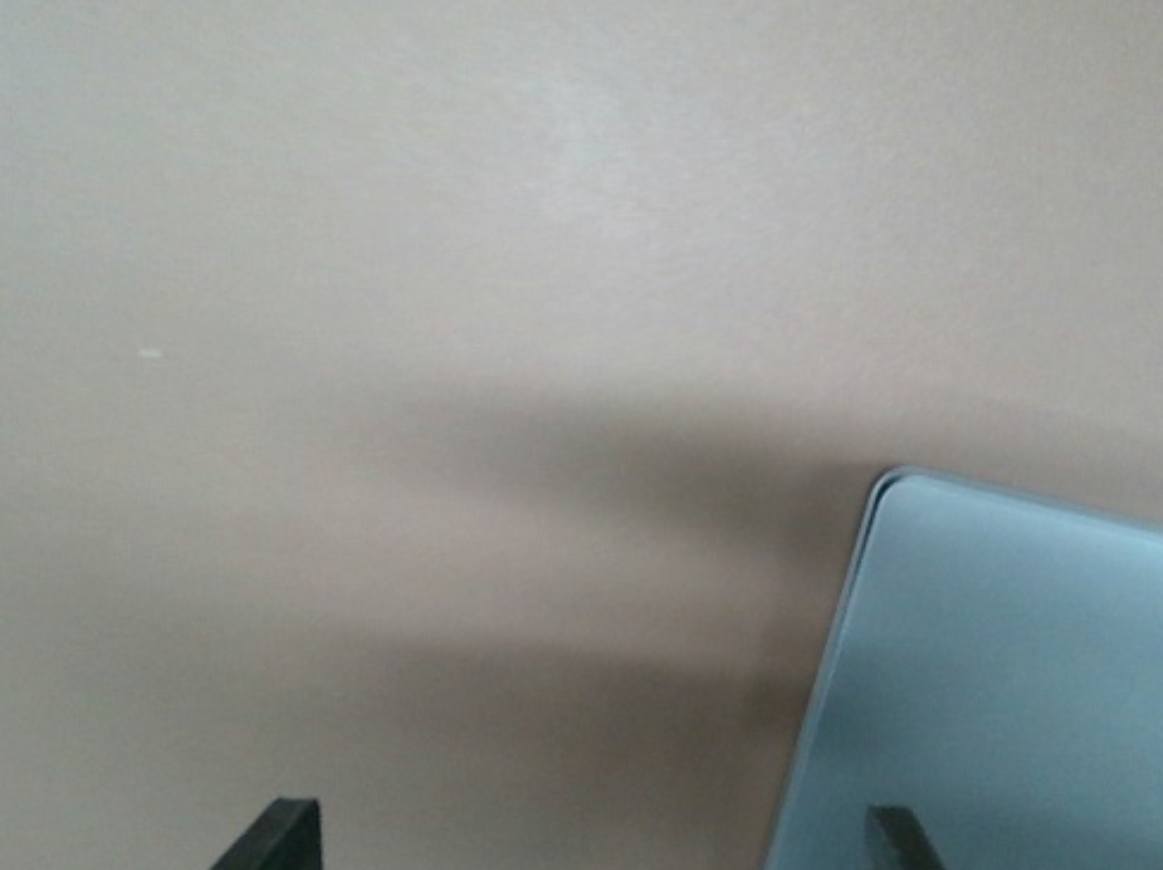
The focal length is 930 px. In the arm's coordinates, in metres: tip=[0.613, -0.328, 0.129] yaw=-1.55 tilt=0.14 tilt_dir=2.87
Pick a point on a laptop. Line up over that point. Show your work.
Laptop: at (1140, 726)
Going straight down, the gripper lands at: (638, 579)
Error right in the image ≈ 0.159 m
Error up in the image ≈ -0.047 m
Image right, in the arm's axes = (cos(yaw), sin(yaw)) = (cos(-1.55), sin(-1.55)) = (0.021, -1.000)
Image up, in the arm's axes = (-sin(yaw), cos(yaw)) = (1.000, 0.021)
Move = error right · image right + error up · image up = 0.159 · (0.021, -1.000) + (-0.047) · (1.000, 0.021) = (-0.044, -0.160) m
New position = tip + move = (0.613, -0.328) + (-0.044, -0.160) = (0.569, -0.488) m
Distance to move = √((-0.044)² + (-0.160)²) = 0.166 m
Lined up before the move (within 0.02 m)? 0.166 ≥ 0.02, so no
